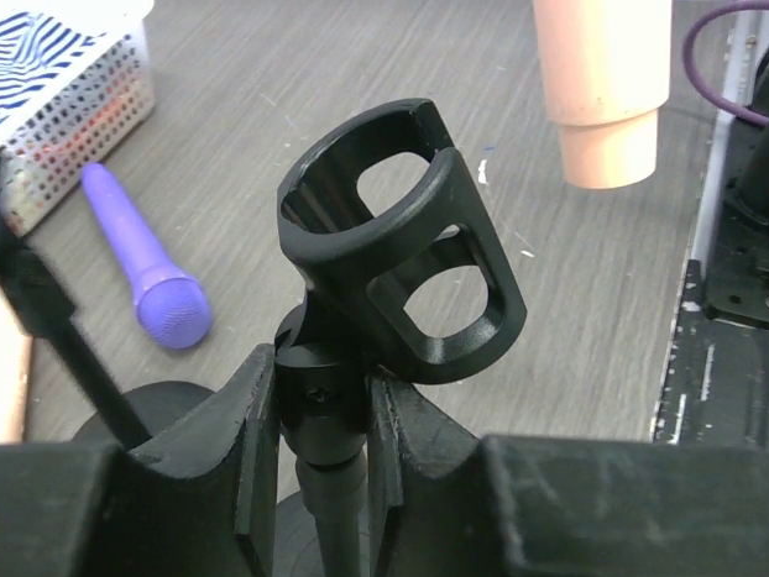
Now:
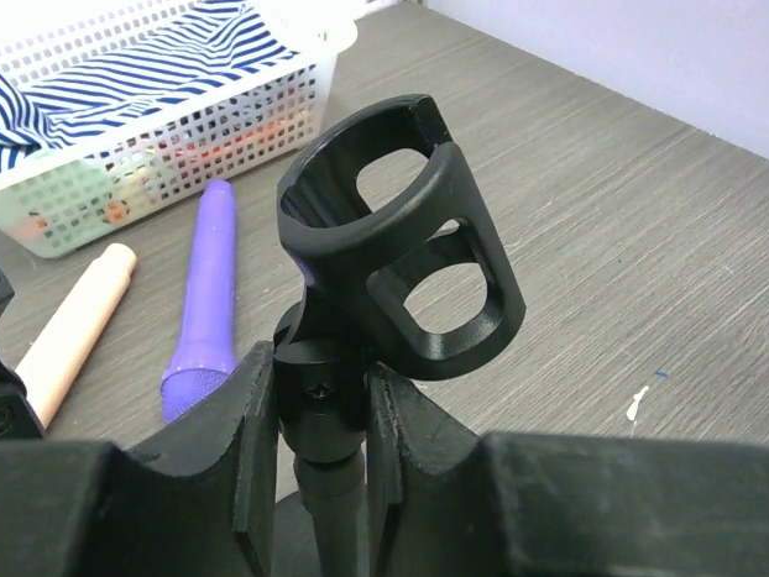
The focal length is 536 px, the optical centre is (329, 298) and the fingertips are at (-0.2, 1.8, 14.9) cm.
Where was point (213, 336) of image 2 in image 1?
[158, 262]
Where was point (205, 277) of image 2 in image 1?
[125, 229]
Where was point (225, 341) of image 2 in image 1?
[170, 262]
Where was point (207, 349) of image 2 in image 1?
[159, 269]
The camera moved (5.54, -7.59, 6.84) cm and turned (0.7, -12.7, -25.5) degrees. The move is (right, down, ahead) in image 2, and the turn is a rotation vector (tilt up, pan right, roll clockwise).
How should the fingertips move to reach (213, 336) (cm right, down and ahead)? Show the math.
Match in image 1: (158, 262)
Lens distortion: small
Corrected for the turn = (158, 262) rotated by (-0.7, 12.7, 25.5) degrees = (308, 228)
Shift in y = 228 - 336 = -108 px
Pixels from centre = 228 - 298 = -70 px
Depth = (focal length * move down - pixels from centre * move ahead) / shift = (536 * (-7.59) - (-70) * 6.84) / (-108) = (-4068.24 - (-478.8)) / (-108) = -3589.44 / (-108) = 33.2 cm
Right of the camera = (x - centre x) * depth / focal length = (213 - 329) * 33.2 / 536 = -7.2 cm
Down from the camera = (y - centre y) * depth / focal length = (336 - 298) * 33.2 / 536 = 2.4 cm
From the fingertips = (right, down, depth) - fingertips = (-7.2, 2.4, 33.2) - (-0.2, 1.8, 14.9) = (-7.0, 0.6, 18.3) cm
Is that point where the fingertips would close? no
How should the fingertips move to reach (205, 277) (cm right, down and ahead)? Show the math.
Match in image 1: (125, 229)
Lens distortion: small
Corrected for the turn = (125, 229) rotated by (-0.7, 12.7, 25.5) degrees = (294, 187)
Shift in y = 187 - 277 = -90 px
Pixels from centre = 187 - 298 = -111 px
Depth = (focal length * move down - pixels from centre * move ahead) / shift = (536 * (-7.59) - (-111) * 6.84) / (-90) = (-4068.24 - (-759.24)) / (-90) = -3309 / (-90) = 36.8 cm
Right of the camera = (x - centre x) * depth / focal length = (205 - 329) * 36.8 / 536 = -8.5 cm
Down from the camera = (y - centre y) * depth / focal length = (277 - 298) * 36.8 / 536 = -1.4 cm
From the fingertips = (right, down, depth) - fingertips = (-8.5, -1.4, 36.8) - (-0.2, 1.8, 14.9) = (-8.3, -3.2, 21.9) cm
Is that point where the fingertips would close? no
